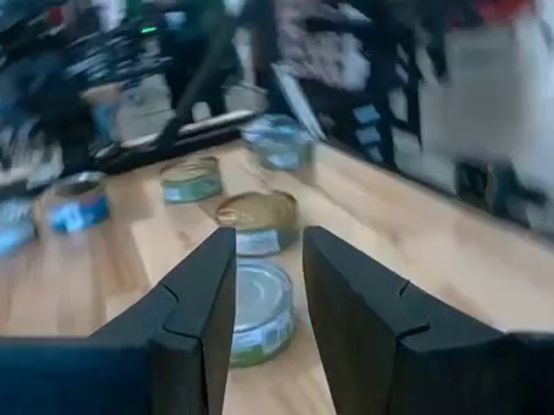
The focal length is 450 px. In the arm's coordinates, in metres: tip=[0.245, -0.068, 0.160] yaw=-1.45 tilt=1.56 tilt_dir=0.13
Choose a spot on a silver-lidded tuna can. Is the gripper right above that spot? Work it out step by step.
Silver-lidded tuna can: pixel (266, 313)
Going straight down, the gripper lands: below the image
Offset right in the image: about -0.023 m
Offset up in the image: about 0.160 m
Image right, in the arm's axes = (cos(yaw), sin(yaw)) = (cos(-1.45), sin(-1.45)) = (0.121, -0.993)
Image up, in the arm's axes = (-sin(yaw), cos(yaw)) = (0.993, 0.121)
Move = offset right * image right + offset up * image up = -0.023 * (0.121, -0.993) + 0.160 * (0.993, 0.121) = (0.156, 0.042) m
Goal = tip + move = (0.245, -0.068) + (0.156, 0.042) = (0.401, -0.026) m
Distance to move = sqrt(0.156^2 + 0.042^2) = 0.162 m
Lined up (within 0.02 m)? 0.162 >= 0.02, so no
